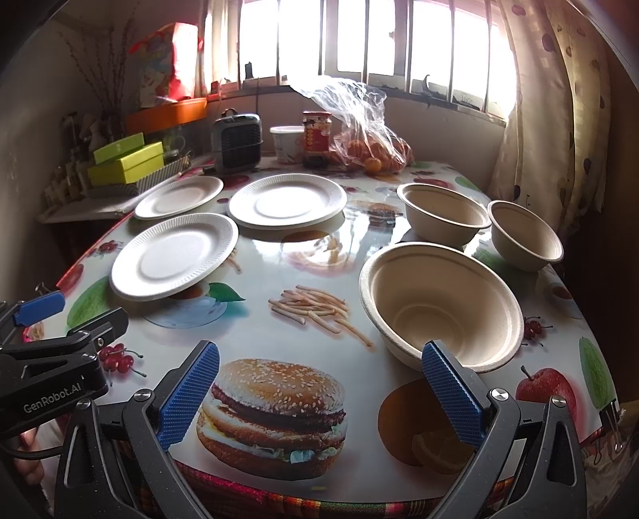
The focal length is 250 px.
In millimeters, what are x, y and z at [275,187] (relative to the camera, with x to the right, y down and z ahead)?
(-73, -142, 395)

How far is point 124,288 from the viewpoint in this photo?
0.671 feet

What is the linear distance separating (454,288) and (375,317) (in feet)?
0.347

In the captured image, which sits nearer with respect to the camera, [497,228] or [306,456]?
[306,456]

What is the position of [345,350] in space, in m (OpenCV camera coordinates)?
(0.020, 0.058, 0.176)

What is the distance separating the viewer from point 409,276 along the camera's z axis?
0.204m

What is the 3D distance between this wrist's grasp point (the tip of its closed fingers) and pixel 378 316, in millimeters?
37

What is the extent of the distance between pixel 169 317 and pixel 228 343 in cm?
6.9

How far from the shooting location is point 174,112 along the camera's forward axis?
529 millimetres

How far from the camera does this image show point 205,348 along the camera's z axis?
0.309 feet

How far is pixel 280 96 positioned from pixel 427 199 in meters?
0.636

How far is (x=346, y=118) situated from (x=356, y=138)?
5.8 centimetres

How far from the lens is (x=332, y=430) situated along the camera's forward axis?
127 mm

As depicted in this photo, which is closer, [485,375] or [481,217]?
[485,375]

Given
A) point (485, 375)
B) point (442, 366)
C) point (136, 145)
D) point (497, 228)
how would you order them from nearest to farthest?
point (442, 366) → point (485, 375) → point (497, 228) → point (136, 145)

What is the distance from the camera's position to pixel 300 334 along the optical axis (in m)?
0.186

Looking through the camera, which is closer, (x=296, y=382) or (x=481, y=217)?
(x=296, y=382)

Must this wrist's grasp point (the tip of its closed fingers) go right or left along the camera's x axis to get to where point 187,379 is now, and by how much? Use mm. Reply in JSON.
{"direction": "left", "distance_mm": 49}

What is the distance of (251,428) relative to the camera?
0.412 feet

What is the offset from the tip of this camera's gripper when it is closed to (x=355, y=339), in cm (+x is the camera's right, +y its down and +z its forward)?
(2.7, 1.6, 5.3)

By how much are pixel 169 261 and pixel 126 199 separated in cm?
39.8

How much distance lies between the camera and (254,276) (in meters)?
0.238

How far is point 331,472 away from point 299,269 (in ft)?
0.609

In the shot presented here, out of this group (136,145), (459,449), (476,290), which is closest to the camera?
(459,449)

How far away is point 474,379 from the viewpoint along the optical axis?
7.2cm

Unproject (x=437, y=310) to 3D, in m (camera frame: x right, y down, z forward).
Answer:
(0.105, 0.034, 0.200)

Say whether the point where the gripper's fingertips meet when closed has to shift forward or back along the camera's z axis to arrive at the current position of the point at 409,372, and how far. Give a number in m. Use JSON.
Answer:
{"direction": "forward", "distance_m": 0.029}
